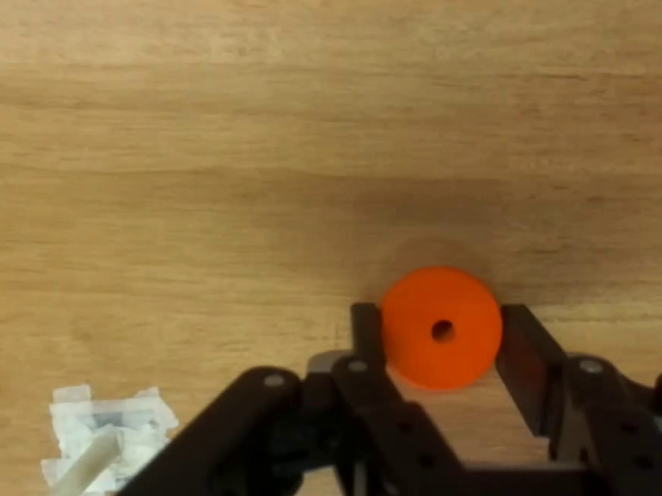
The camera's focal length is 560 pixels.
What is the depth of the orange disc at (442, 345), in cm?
16.1
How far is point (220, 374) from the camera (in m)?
0.180
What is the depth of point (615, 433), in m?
0.095
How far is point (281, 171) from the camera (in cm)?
16.9
